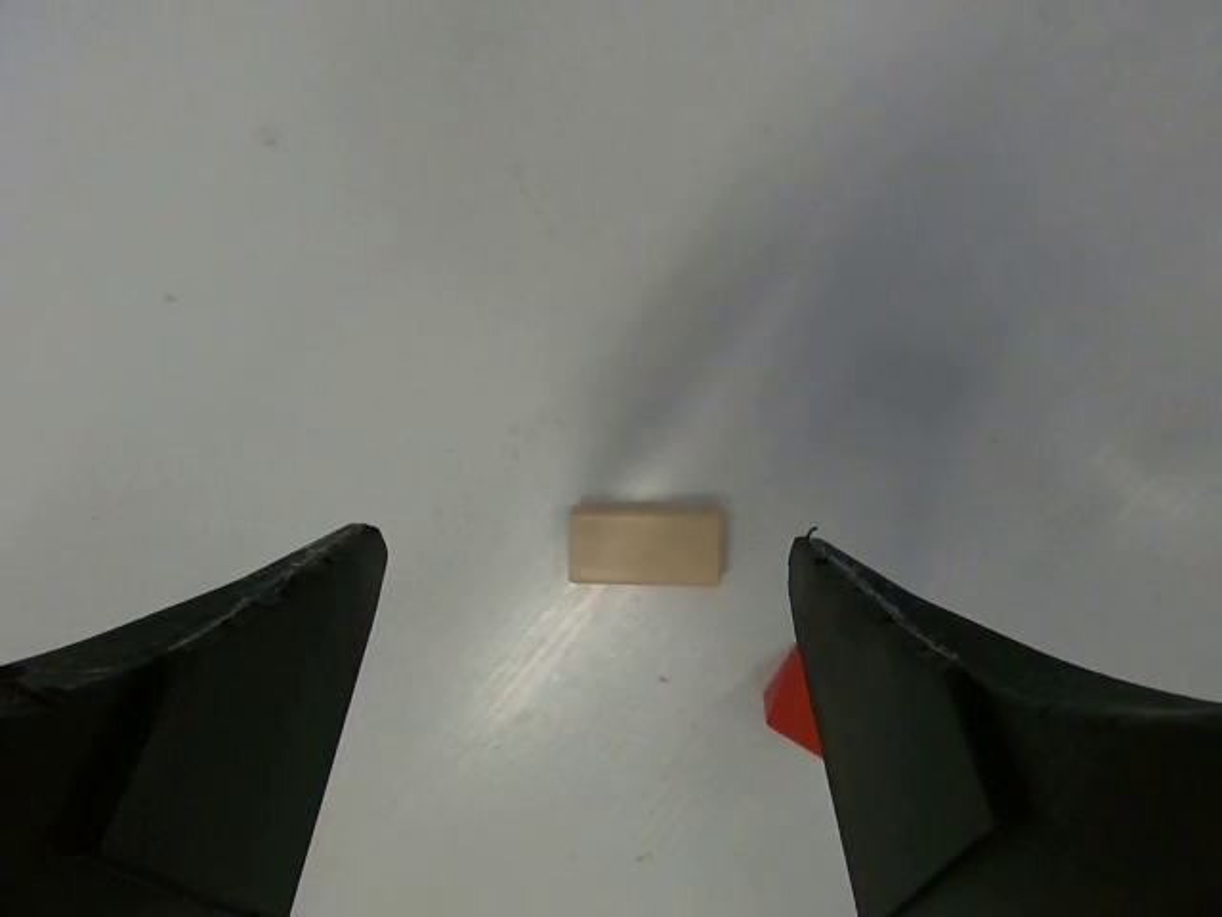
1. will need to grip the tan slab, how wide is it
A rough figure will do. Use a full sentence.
The physical width of the tan slab comes out to 3 cm.
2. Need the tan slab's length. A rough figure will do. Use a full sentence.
The object referred to as the tan slab is roughly 6 cm long.
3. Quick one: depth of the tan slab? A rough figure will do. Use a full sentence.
Seen from the camera, the tan slab lies at a depth of 29 cm.
